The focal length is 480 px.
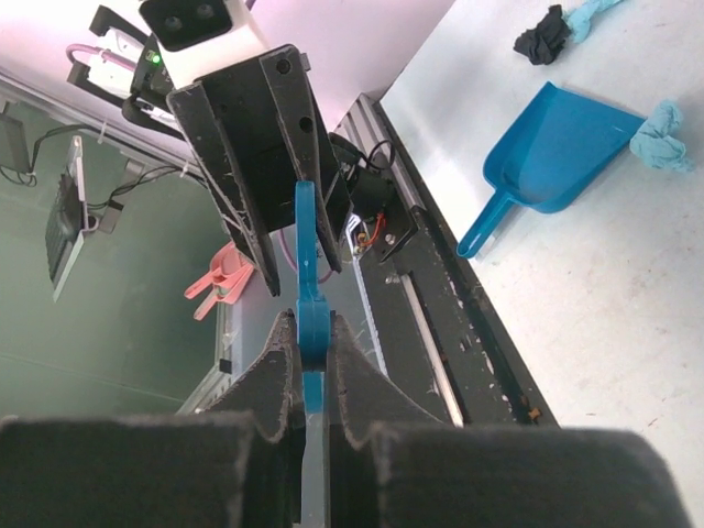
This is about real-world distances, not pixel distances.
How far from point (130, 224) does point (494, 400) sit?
131.7 centimetres

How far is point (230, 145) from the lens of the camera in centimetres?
25.6

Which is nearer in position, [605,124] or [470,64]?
[605,124]

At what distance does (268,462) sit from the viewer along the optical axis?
0.04 m

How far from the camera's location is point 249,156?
0.27 metres

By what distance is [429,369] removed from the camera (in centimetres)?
48.8

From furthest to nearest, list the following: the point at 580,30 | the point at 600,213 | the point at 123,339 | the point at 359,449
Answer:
the point at 123,339 → the point at 580,30 → the point at 600,213 → the point at 359,449

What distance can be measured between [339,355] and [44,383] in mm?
1818

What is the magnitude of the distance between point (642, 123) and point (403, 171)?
331 millimetres

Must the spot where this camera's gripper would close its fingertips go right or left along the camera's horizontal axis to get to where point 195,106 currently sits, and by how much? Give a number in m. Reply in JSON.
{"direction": "left", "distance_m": 0.071}

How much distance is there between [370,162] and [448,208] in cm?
18.9

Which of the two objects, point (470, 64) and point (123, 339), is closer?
point (470, 64)

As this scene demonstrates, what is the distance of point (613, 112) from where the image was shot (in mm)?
427

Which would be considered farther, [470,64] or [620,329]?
[470,64]

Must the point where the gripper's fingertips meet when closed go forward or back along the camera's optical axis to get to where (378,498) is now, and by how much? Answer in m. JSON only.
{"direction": "back", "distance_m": 0.116}

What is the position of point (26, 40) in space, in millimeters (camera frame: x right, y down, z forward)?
(-516, -356, 714)

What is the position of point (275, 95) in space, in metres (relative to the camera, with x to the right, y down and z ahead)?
(-0.041, -0.090, 0.249)

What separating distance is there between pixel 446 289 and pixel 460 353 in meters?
0.08

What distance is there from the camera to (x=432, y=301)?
1.726 feet

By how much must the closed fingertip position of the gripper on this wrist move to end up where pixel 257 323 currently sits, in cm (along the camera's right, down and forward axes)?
(-16.7, 9.6, 73.5)

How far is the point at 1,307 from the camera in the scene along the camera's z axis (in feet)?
4.48

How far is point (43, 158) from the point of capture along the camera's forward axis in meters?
0.96

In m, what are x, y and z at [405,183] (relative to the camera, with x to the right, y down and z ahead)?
(0.070, -0.109, 0.646)

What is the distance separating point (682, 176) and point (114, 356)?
1647 millimetres

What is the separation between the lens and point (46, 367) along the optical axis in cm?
151.3

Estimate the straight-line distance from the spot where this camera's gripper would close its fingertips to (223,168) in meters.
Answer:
0.13

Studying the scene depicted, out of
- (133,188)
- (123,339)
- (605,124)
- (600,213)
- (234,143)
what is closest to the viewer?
(234,143)
